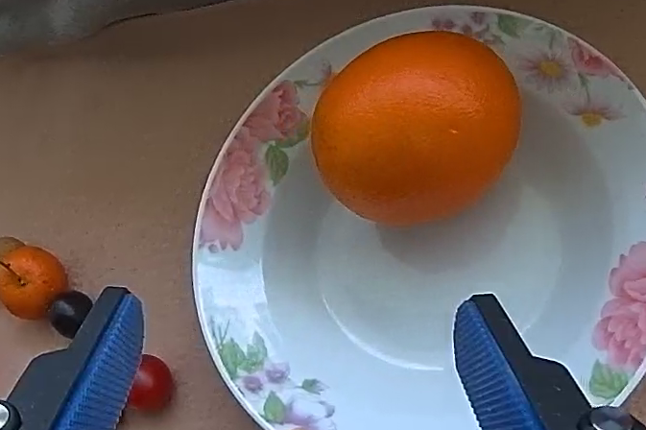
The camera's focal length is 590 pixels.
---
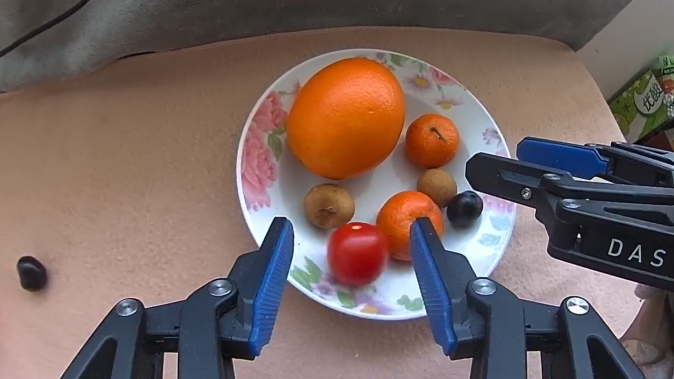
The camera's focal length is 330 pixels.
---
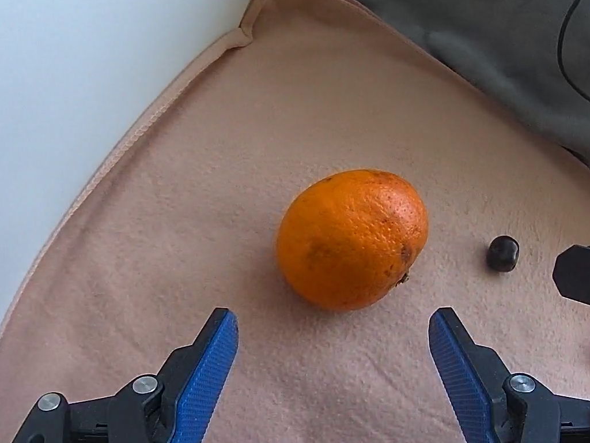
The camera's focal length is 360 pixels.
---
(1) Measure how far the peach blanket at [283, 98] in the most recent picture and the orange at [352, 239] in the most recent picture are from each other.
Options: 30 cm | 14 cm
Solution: 14 cm
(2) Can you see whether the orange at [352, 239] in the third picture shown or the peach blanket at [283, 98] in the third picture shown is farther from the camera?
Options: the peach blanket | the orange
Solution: the peach blanket
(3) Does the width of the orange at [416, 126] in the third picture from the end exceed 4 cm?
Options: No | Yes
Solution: Yes
